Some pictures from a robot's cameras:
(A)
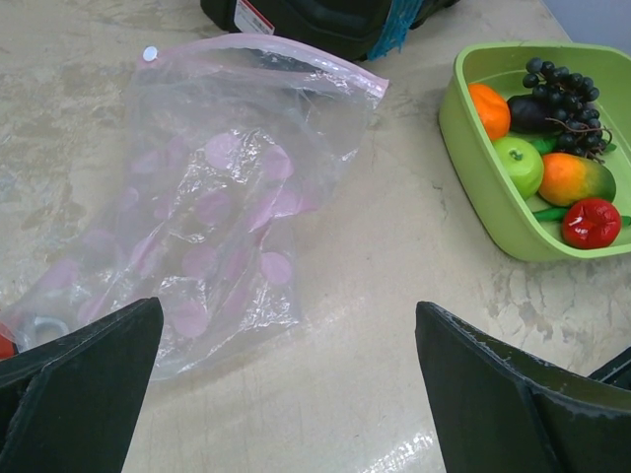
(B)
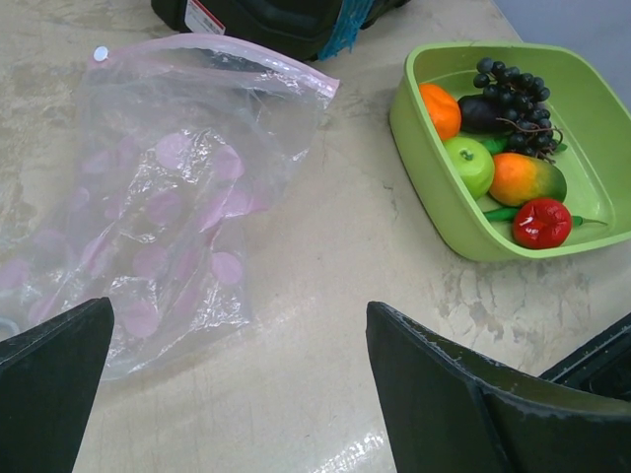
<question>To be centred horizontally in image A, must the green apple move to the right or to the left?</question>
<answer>left</answer>
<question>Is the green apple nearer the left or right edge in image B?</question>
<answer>right</answer>
